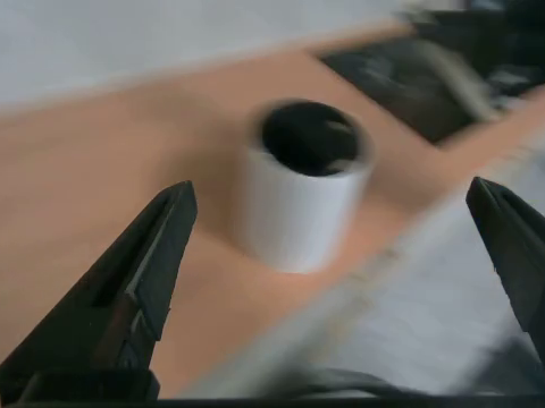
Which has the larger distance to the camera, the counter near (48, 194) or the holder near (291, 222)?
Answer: The counter.
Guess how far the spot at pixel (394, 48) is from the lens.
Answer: 104.2 cm.
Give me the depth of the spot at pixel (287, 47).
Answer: 96.4 cm.
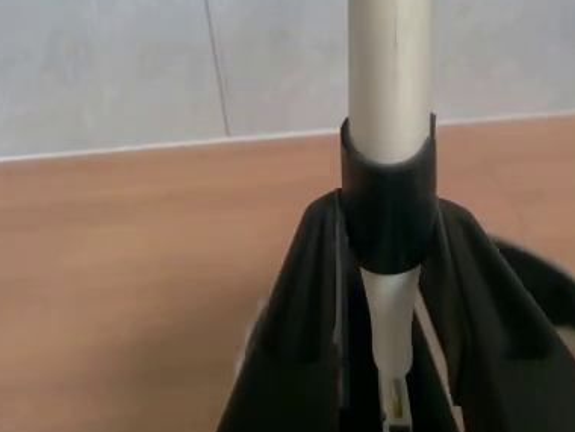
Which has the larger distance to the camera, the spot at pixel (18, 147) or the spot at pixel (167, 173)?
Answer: The spot at pixel (18, 147).
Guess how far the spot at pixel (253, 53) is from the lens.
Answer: 63.2 cm.
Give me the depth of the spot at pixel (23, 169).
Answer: 61.5 cm.
